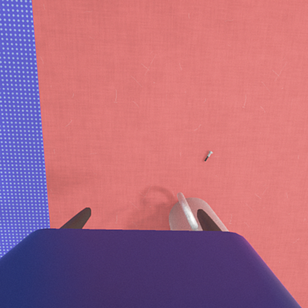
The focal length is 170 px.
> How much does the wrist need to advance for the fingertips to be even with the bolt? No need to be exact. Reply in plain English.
6 inches.
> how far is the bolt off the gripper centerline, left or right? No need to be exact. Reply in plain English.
Roughly 4 inches right.
